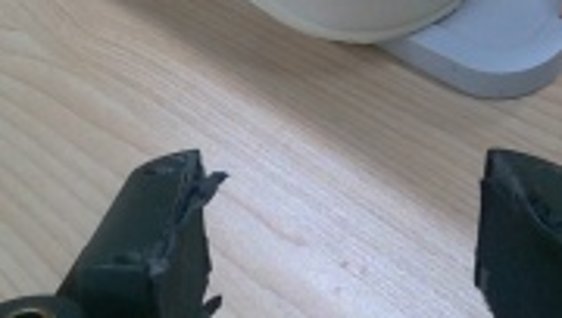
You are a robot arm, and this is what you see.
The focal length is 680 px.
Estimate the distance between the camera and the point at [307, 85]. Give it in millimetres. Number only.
228

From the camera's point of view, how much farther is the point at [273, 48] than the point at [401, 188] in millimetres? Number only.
40

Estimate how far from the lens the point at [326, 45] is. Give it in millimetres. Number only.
236

